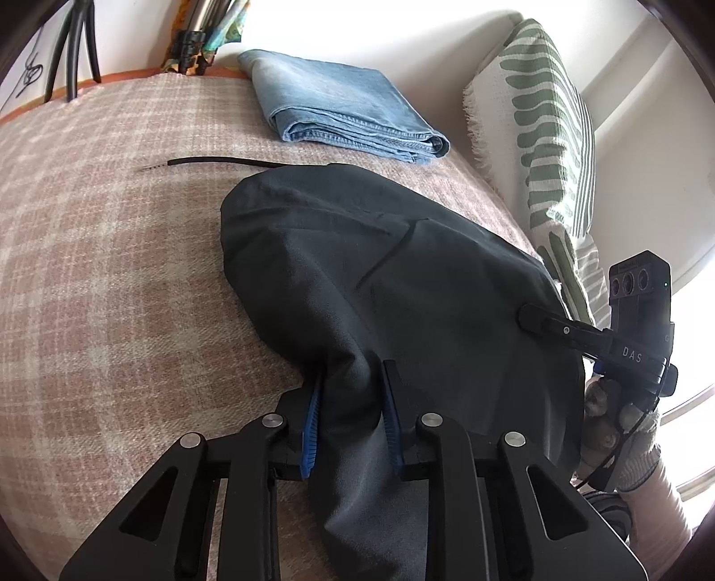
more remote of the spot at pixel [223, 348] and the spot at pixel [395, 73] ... the spot at pixel [395, 73]
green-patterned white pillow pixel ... [550, 134]
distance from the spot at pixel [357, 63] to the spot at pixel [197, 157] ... 0.409 metres
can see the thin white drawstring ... no
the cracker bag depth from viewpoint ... not in view
